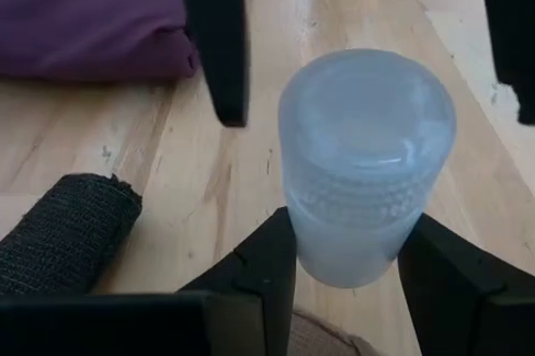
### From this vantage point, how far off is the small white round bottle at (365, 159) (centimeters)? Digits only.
6.2

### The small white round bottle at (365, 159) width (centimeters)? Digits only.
3.1

